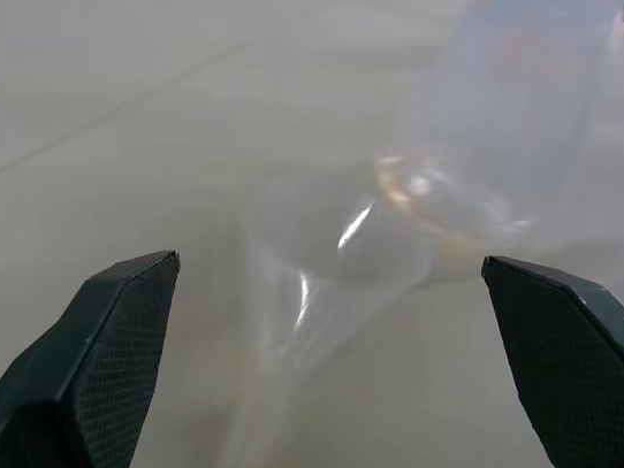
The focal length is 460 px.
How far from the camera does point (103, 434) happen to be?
62 millimetres

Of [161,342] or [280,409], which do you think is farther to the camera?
[280,409]

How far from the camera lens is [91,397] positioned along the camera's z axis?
59mm

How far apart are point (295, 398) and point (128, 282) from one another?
0.246 ft

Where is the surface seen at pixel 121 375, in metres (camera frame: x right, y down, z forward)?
(-0.029, 0.022, 0.068)

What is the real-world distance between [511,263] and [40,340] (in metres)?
0.09

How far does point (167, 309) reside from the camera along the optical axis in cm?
9.4

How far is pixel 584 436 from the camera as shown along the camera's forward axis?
68 millimetres

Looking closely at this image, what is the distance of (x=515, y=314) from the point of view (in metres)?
0.09

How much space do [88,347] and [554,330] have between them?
0.07 meters

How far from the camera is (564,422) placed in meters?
0.07

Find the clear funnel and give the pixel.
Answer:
[330,269]

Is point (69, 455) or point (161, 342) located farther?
point (161, 342)

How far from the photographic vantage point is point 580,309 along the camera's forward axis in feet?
0.23

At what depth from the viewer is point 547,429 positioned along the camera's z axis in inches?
3.03

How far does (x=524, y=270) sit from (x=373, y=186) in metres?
0.13

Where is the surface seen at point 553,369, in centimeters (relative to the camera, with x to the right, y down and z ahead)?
(4.0, 2.3, 7.5)
